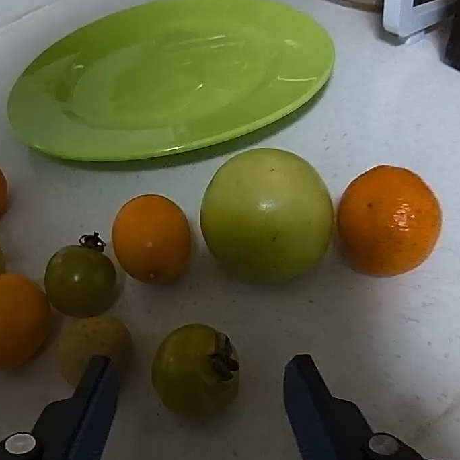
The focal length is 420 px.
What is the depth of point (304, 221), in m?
0.134
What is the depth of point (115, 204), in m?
0.200
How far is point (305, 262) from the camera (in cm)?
14.1
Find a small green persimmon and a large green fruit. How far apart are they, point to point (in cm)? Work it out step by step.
Small green persimmon: at (195, 370), depth ~ 12.0 cm
Large green fruit: at (265, 214), depth ~ 13.4 cm
Difference in the image plane ~ 5.3 cm
Depth difference = 13.4 - 12.0 = 1.4 cm
Total distance = sqrt(difference in the image plane**2 + depth difference**2) = sqrt(5.3**2 + 1.4**2) = 5.5 cm
